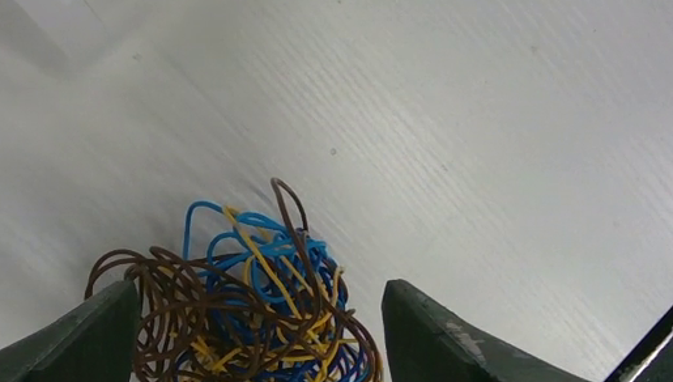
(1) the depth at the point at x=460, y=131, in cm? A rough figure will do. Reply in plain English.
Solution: The picture puts the point at x=460, y=131 at a depth of 26 centimetres.
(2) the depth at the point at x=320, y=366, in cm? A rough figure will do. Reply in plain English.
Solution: The picture puts the point at x=320, y=366 at a depth of 19 centimetres.
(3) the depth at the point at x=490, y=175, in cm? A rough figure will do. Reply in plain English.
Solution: The picture puts the point at x=490, y=175 at a depth of 26 centimetres.
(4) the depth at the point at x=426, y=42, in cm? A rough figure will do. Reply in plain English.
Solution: The picture puts the point at x=426, y=42 at a depth of 25 centimetres.
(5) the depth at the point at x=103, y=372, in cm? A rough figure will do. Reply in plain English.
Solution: The picture puts the point at x=103, y=372 at a depth of 11 centimetres.
